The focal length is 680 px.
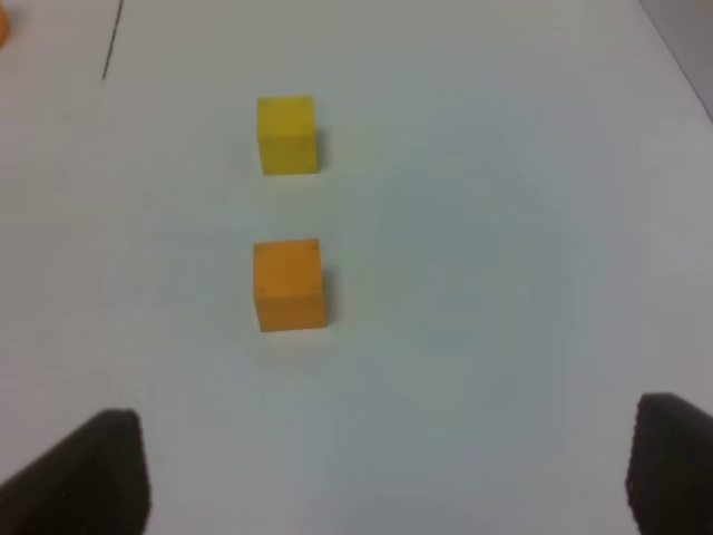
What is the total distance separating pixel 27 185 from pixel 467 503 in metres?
0.369

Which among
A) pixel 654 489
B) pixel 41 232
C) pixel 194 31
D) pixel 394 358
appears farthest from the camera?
pixel 194 31

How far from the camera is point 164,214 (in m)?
0.474

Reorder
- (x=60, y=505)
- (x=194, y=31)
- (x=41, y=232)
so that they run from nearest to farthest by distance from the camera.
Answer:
(x=60, y=505), (x=41, y=232), (x=194, y=31)

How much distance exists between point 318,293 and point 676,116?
0.353 metres

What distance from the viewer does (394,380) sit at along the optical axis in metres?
0.396

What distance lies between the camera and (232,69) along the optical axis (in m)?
0.580

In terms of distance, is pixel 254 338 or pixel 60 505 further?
pixel 254 338

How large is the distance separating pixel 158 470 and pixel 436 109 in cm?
34.6

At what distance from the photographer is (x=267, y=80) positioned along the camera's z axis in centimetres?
57.1

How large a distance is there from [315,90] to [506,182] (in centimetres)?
17.8

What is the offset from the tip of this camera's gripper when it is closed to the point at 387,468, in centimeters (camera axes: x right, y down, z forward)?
(1.3, 7.7, 24.3)

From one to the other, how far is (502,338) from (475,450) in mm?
77

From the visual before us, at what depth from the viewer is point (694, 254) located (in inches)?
18.13

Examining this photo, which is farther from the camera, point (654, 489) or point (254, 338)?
point (254, 338)

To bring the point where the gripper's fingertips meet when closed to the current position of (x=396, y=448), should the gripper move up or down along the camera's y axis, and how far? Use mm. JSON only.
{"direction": "down", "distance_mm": 68}

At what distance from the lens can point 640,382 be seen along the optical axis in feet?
1.308

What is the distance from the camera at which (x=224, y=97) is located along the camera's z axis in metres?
0.556

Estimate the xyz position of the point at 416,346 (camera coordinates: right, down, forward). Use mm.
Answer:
(35, 47, 411)

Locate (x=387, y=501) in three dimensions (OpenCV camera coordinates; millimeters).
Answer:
(15, 120, 352)

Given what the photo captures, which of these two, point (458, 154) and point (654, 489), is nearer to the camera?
point (654, 489)

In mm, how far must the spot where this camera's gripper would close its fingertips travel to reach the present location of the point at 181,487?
266

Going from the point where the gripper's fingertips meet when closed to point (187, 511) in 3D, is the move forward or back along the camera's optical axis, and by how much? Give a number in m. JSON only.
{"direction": "forward", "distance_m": 0.227}

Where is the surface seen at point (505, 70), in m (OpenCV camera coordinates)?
(0.126, -0.170, 0.587)

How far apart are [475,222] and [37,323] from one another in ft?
0.953

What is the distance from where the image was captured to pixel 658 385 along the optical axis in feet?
1.305

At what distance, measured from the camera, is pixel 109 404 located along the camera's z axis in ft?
1.257
